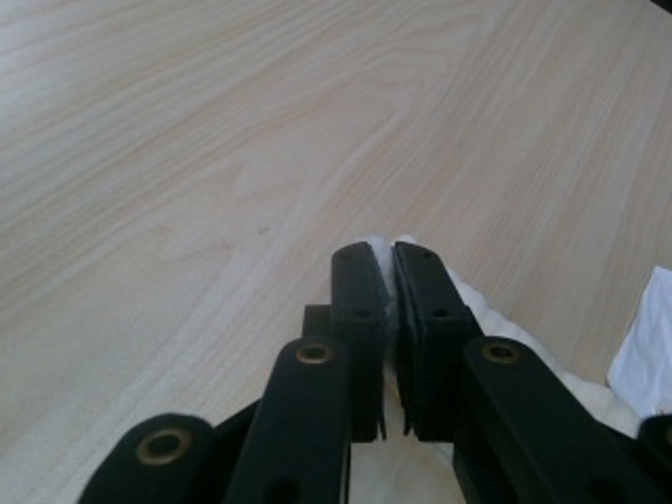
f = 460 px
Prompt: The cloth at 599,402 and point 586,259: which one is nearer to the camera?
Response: Going with the cloth at 599,402.

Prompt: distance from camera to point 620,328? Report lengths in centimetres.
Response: Roughly 19.5 centimetres.

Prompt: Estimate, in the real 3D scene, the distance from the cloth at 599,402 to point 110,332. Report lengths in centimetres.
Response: roughly 17.5 centimetres

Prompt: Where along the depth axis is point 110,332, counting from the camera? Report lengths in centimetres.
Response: Looks like 13.7 centimetres.

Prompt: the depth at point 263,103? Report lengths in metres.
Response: The camera is 0.201 metres from point 263,103.

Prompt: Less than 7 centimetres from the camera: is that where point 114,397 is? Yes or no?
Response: no

